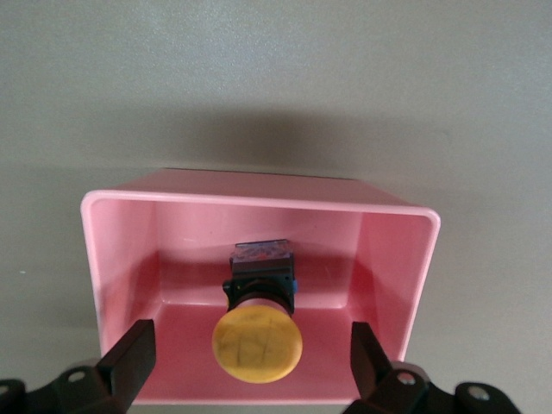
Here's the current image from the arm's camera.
[request] Can you tell me which is farther away, the yellow cap @ (257,342) or the pink square bin @ (161,232)?
[reply] pink square bin
[request] need width of the yellow cap @ (257,342)
I need it in centimeters.
[reply] 4
